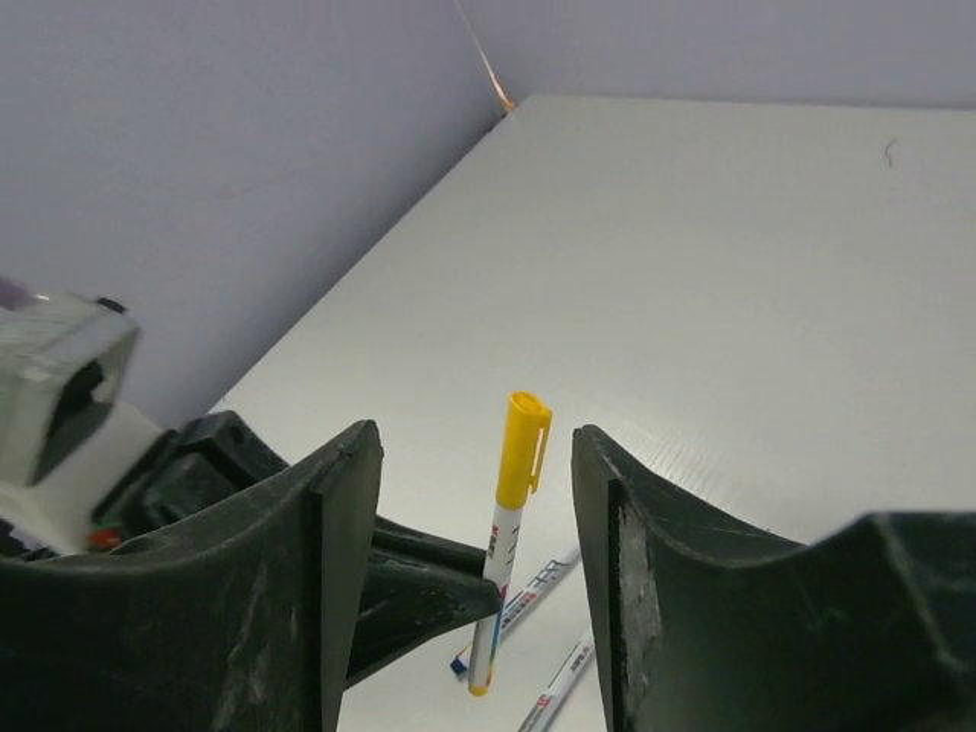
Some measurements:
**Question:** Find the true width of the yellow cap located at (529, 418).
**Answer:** Maybe 1.4 centimeters.

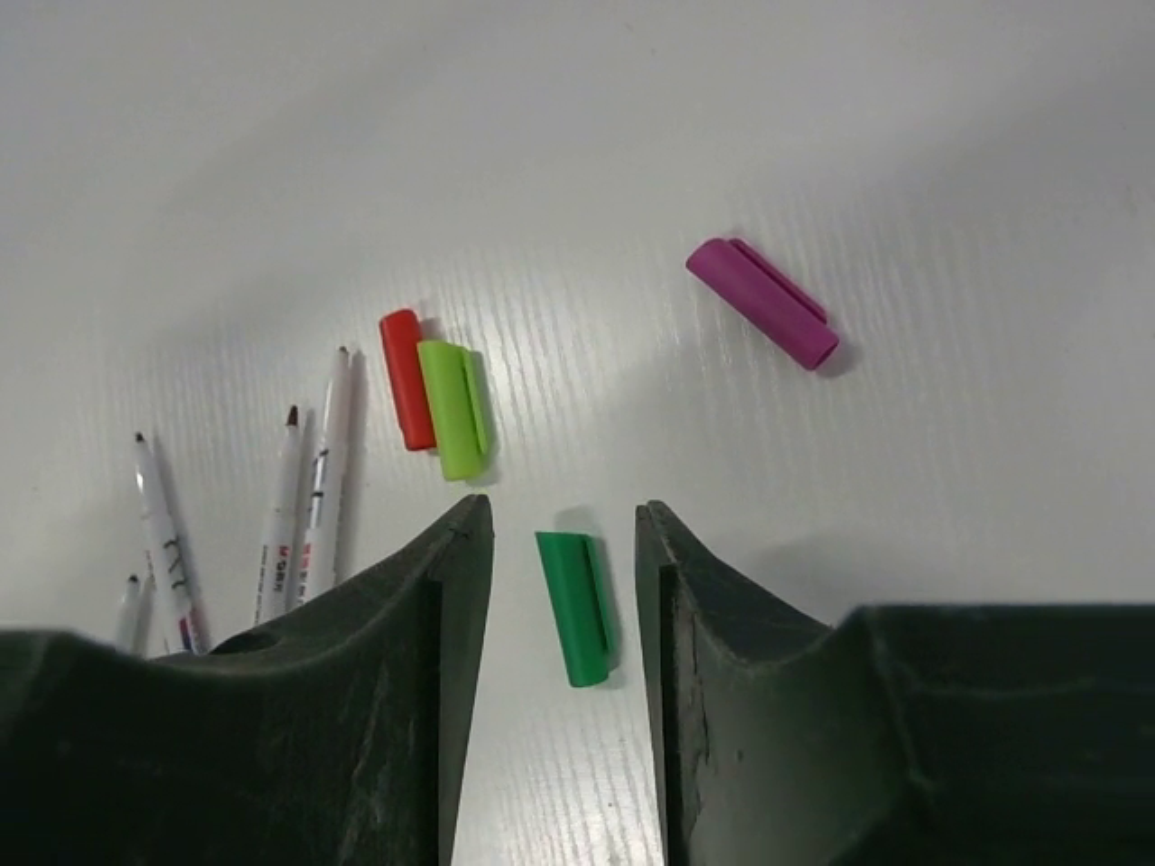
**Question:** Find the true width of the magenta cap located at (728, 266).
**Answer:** Maybe 1.4 centimeters.

